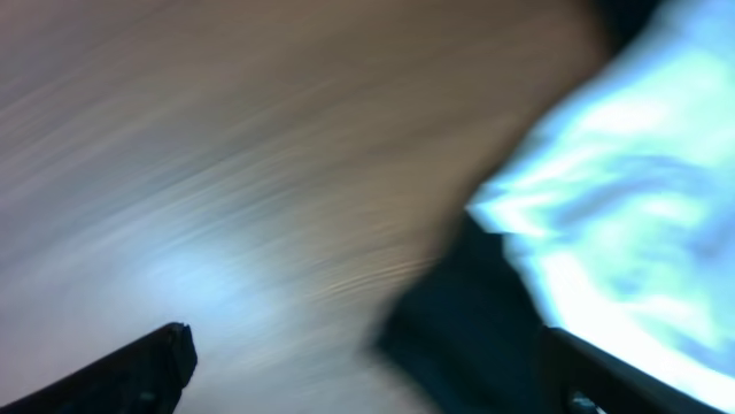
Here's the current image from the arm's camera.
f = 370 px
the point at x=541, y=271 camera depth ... 22 cm
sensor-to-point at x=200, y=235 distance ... 28 cm
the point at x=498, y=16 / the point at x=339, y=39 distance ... 10 cm
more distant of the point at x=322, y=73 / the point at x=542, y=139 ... the point at x=322, y=73
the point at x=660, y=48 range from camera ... 21 cm
